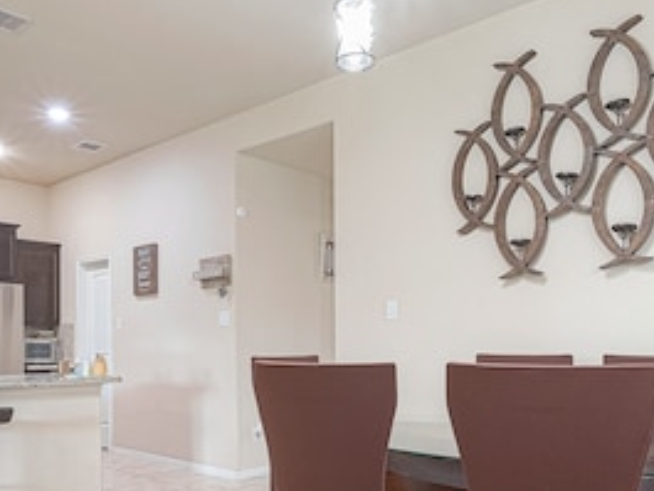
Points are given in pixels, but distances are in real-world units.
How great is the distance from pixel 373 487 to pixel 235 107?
13.1 ft

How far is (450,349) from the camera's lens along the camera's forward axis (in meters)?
3.79

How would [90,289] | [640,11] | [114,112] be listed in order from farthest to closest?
1. [90,289]
2. [114,112]
3. [640,11]

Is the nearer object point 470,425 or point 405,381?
point 470,425

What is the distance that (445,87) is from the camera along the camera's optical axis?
4.07 m

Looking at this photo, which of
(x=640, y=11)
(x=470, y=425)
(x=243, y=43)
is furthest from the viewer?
(x=243, y=43)

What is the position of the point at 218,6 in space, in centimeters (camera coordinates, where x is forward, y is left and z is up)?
(372, 61, 128)

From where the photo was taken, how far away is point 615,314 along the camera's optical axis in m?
3.25

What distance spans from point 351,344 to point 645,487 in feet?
8.66

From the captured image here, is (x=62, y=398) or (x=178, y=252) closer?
(x=62, y=398)

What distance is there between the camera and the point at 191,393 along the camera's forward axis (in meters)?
5.38

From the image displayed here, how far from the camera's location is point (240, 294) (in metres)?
5.15

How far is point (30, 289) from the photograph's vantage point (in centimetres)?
665

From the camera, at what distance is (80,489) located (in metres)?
3.86

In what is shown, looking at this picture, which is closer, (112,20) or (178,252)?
(112,20)

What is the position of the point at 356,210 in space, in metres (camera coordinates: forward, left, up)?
(4.41, -0.19, 0.20)

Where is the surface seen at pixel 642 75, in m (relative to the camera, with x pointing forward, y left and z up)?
(3.29, -1.49, 0.77)

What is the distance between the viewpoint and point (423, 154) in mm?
4107

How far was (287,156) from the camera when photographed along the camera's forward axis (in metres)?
5.46

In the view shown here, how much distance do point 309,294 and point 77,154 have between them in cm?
266

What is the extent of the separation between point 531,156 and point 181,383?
11.4ft

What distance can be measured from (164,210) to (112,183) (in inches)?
37.6

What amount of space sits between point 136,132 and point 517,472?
4965 mm
